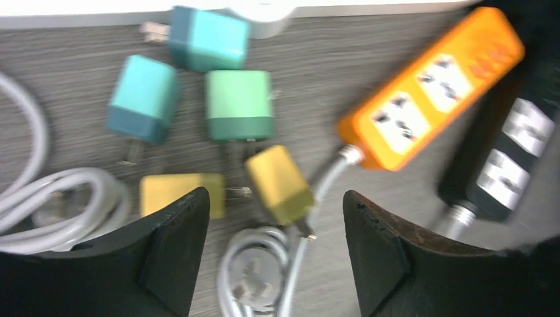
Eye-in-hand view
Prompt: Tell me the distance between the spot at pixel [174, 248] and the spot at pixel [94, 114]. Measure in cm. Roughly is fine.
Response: 14 cm.

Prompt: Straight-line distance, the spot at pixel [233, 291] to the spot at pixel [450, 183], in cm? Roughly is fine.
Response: 19 cm.

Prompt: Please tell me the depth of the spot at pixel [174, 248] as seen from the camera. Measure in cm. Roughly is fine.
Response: 10 cm.

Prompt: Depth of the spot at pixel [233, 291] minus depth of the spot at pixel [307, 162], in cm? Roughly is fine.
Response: -4 cm.

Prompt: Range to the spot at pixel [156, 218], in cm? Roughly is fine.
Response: 10 cm.

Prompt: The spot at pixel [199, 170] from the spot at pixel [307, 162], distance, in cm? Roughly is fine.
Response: 8 cm.

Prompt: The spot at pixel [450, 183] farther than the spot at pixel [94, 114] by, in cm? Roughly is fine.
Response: 4 cm.

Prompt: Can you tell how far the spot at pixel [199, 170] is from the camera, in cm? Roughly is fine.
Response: 20 cm.

